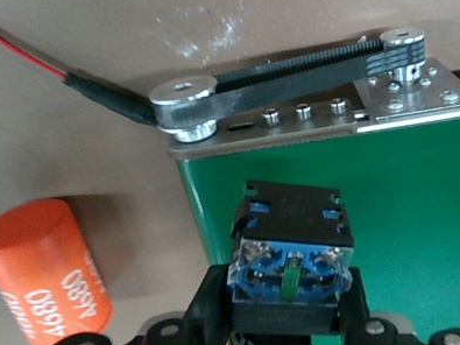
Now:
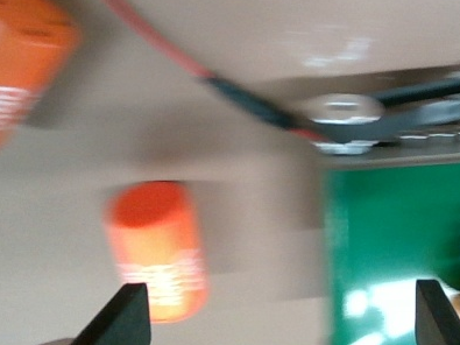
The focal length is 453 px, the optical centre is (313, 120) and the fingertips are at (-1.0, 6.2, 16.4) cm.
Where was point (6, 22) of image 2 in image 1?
out of view
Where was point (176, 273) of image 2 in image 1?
[56, 298]
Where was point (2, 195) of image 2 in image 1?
out of view
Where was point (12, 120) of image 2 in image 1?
out of view
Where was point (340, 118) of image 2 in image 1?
[171, 99]
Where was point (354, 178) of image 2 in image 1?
[204, 166]
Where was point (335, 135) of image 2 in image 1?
[165, 118]
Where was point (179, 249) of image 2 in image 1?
[56, 271]
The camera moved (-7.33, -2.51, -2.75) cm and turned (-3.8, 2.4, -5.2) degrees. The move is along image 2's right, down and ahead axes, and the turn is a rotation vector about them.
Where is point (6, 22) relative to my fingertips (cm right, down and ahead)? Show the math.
Same point in image 1: out of view, so can't triangulate
Estimated depth ≈ 19.8 cm
Right of the camera ≈ -13.6 cm
Down from the camera ≈ -4.3 cm
From the fingertips = (right, down, depth) - fingertips = (-13.6, -4.3, 19.8) - (-1.0, 6.2, 16.4) = (-12.6, -10.5, 3.4) cm
Between the fingers? no
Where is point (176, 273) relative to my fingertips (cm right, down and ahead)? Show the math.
Same point in image 1: (56, 298)
Lens distortion: small
Corrected for the turn = (56, 298) rotated by (3.8, -2.4, 5.2) degrees = (22, 244)
Shift in x = 22 - 176 = -154 px
Pixels from centre = 22 - 313 = -291 px
Depth = (focal length * move right - pixels from centre * move ahead) / shift = (453 * (-7.33) - (-291) * (-2.75)) / (-154) = (-3320.49 - 800.25) / (-154) = -4120.74 / (-154) = 26.8 cm
Right of the camera = (x - centre x) * depth / focal length = (176 - 313) * 26.8 / 453 = -8.1 cm
Down from the camera = (y - centre y) * depth / focal length = (273 - 120) * 26.8 / 453 = 9.1 cm
From the fingertips = (right, down, depth) - fingertips = (-8.1, 9.1, 26.8) - (-1.0, 6.2, 16.4) = (-7.1, 2.9, 10.4) cm
Between the fingers? no
